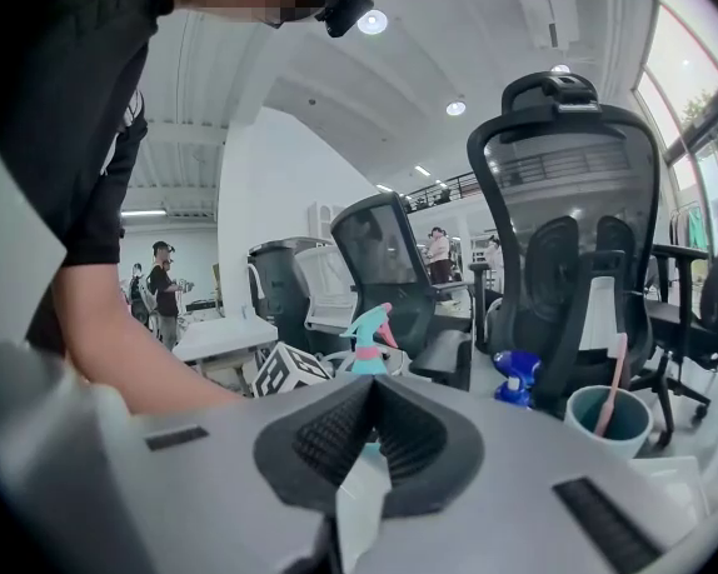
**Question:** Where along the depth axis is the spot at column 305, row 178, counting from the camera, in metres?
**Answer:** 2.679 metres

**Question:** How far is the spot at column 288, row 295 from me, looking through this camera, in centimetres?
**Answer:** 136.7 centimetres

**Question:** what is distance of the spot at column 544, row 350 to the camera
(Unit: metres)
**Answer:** 0.318 metres

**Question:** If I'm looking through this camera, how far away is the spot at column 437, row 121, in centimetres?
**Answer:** 381.6 centimetres

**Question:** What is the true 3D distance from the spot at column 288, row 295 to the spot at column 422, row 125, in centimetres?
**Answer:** 566.3 centimetres

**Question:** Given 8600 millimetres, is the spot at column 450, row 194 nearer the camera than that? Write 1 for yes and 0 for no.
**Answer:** 1

